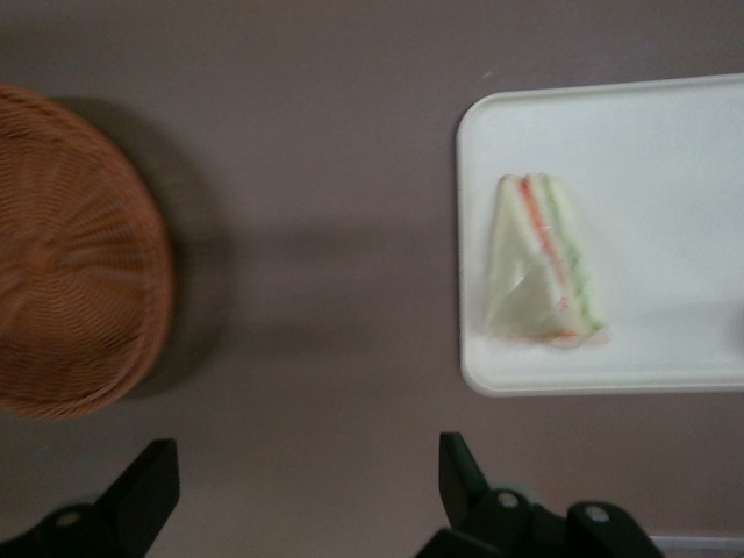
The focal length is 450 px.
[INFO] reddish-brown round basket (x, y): (63, 257)
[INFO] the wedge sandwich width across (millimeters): 83
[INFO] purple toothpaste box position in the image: no purple toothpaste box in view
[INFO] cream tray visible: yes
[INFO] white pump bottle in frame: no
